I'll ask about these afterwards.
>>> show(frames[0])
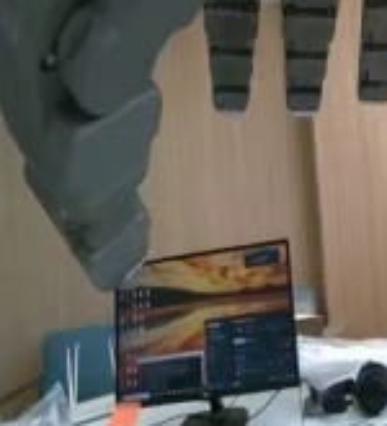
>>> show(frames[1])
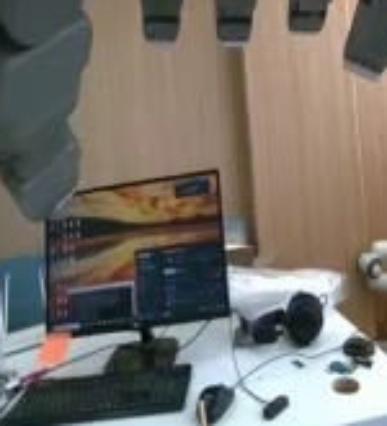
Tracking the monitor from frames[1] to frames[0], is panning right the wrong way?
no
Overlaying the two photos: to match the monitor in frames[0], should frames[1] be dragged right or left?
right
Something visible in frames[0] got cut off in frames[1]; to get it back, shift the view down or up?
up
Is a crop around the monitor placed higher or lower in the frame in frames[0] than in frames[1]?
lower
